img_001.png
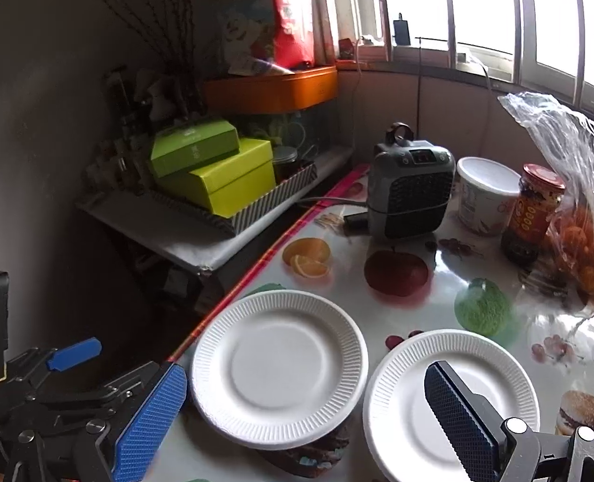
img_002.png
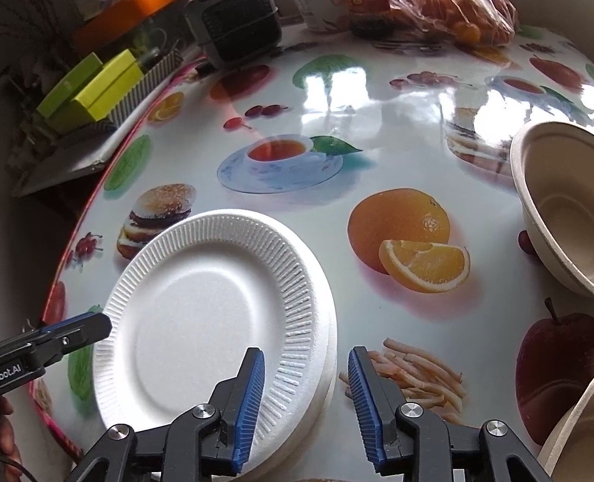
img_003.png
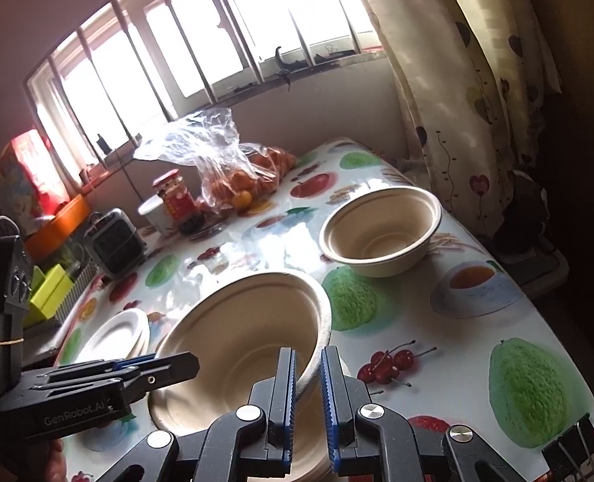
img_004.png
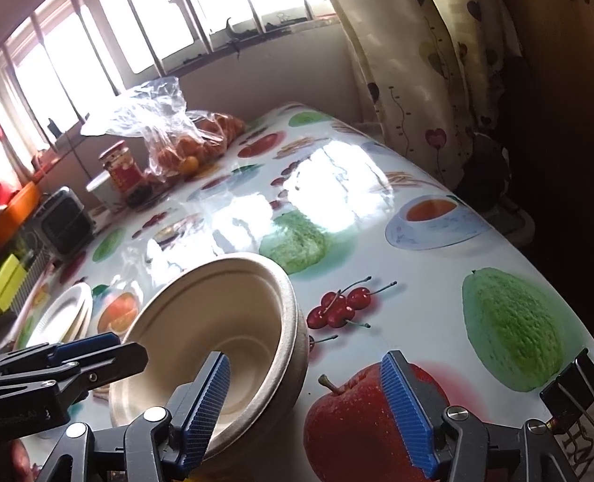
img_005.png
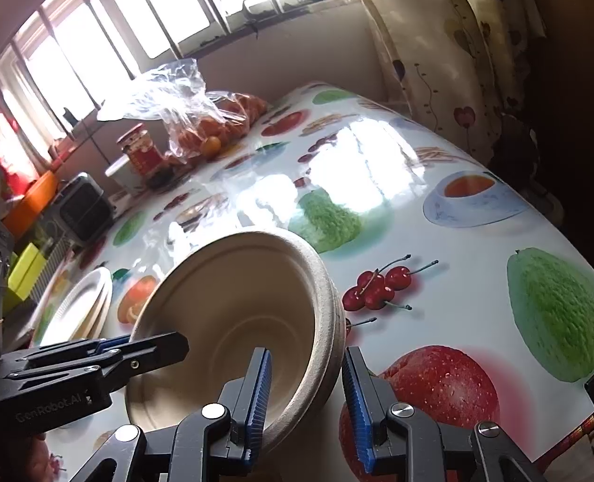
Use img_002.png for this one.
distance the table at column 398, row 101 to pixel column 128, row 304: 28.2 cm
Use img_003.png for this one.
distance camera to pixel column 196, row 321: 19.6 cm
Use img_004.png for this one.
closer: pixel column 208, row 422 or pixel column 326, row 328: pixel column 208, row 422
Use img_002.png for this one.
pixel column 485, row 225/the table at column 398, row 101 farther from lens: the table at column 398, row 101
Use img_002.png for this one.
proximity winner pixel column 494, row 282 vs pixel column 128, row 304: pixel column 494, row 282
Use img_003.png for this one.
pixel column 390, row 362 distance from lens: 21.3 cm
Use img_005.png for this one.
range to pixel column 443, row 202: 20.6 cm
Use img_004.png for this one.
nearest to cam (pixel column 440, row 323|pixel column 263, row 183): pixel column 440, row 323
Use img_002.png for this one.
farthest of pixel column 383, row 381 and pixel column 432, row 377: pixel column 432, row 377
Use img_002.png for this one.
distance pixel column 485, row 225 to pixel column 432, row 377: 10.1 cm
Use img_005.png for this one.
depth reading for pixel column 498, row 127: 45.9 cm
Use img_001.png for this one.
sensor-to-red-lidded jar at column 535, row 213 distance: 28.0 cm
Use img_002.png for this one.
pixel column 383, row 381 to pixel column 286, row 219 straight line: 13.5 cm
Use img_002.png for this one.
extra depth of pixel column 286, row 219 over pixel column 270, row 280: 4.2 cm
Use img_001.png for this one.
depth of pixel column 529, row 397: 17.9 cm
